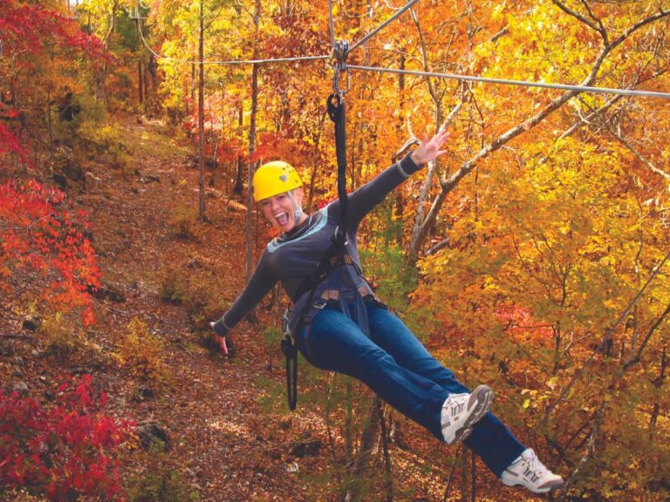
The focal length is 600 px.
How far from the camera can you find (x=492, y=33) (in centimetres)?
1182

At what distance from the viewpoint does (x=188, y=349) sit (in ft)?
45.4

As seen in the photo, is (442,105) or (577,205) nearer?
(577,205)

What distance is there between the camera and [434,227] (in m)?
16.2

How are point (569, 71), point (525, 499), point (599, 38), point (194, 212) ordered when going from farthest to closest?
point (194, 212)
point (525, 499)
point (599, 38)
point (569, 71)

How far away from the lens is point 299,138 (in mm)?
16315

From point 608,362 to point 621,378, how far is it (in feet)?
1.07

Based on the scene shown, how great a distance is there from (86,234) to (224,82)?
888 cm

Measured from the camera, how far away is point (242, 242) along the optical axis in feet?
70.1

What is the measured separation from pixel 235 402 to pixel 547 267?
686 centimetres

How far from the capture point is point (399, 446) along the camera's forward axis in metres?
13.1

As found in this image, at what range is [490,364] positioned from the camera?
28.8 feet

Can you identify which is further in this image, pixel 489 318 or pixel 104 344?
pixel 104 344

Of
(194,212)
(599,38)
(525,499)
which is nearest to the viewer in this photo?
(599,38)

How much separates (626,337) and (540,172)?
23.8 ft

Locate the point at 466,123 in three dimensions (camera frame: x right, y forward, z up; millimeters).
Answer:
(2525, 11844, 2469)

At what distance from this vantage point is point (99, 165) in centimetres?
2258

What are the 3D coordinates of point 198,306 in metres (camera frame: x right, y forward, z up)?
(-3.55, 15.50, -1.44)

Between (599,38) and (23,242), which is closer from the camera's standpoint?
(23,242)

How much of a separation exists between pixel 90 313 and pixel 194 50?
15259 millimetres

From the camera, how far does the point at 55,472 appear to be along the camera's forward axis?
19.9ft

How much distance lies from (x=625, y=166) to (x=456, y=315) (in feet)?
17.6

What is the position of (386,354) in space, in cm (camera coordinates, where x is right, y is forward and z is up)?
(26, 305, -52)
